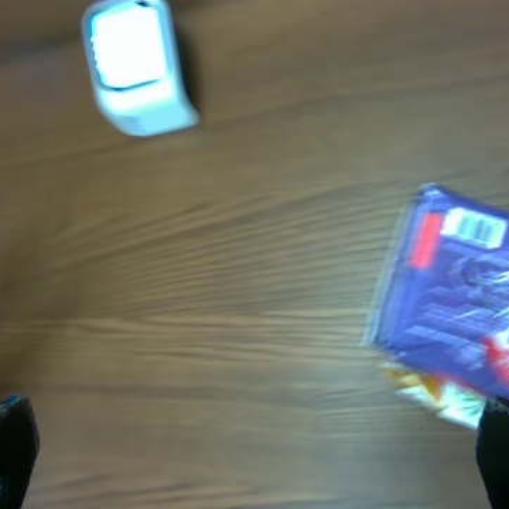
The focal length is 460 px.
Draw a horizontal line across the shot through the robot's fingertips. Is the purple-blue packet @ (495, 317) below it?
Nope.
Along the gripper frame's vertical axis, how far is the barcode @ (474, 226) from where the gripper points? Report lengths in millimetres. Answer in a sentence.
The up/down move of the end effector in its own frame that lines it up with the barcode @ (474, 226) is 38 mm down.
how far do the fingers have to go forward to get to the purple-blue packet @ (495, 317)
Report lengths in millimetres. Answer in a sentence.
The axial distance from the jaws to the purple-blue packet @ (495, 317) is 177 mm.
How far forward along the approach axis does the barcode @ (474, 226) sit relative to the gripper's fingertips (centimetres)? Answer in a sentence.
The barcode @ (474, 226) lies ahead of the gripper tips, along the gripper axis, by 20.8 cm.
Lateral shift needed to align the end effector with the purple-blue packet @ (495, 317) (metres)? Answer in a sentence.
Laterally, the purple-blue packet @ (495, 317) lies away from the gripper tips by 0.153 m right.
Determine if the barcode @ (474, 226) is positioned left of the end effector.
nope
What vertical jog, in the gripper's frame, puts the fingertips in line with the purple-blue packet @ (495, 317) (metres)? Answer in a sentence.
The up/down offset of the purple-blue packet @ (495, 317) from the tool axis, in the gripper frame, is 0.087 m down.
